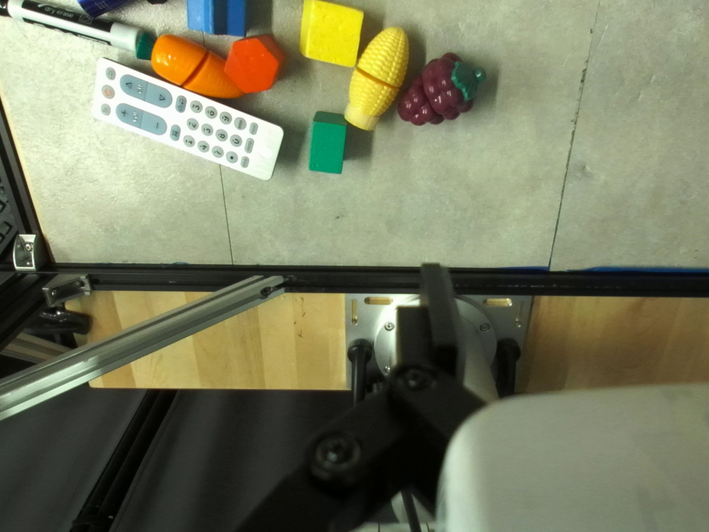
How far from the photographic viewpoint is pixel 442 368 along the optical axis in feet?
0.363

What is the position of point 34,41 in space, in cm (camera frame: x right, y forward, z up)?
(-25.2, 42.5, 17.8)

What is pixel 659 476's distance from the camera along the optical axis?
0.217ft

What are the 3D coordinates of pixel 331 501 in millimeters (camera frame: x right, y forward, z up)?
(-4, 91, -41)

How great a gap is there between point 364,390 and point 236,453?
1.993 feet

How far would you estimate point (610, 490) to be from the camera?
0.065 metres

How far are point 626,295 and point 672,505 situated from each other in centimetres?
49.5

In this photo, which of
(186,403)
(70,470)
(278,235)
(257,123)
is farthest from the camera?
(186,403)

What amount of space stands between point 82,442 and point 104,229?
74.6 centimetres

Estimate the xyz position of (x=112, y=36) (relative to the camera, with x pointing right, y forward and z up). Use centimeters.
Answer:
(-18.2, 40.4, 17.3)

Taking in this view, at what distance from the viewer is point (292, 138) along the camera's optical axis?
0.454 m

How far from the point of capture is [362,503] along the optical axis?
0.317 feet

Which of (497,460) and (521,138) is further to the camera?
(521,138)

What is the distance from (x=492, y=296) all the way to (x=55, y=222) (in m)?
0.418

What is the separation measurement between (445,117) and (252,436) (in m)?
0.872

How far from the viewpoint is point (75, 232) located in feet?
1.655

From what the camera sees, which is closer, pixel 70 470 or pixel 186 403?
pixel 70 470

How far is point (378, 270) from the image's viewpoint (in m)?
0.511

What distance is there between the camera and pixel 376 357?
1.820 feet

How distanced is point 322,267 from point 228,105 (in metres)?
0.170

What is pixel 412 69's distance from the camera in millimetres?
423

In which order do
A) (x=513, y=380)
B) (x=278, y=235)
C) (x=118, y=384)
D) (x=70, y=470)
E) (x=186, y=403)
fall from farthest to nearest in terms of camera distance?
(x=186, y=403) > (x=70, y=470) > (x=118, y=384) > (x=513, y=380) > (x=278, y=235)

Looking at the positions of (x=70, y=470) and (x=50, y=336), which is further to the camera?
(x=70, y=470)
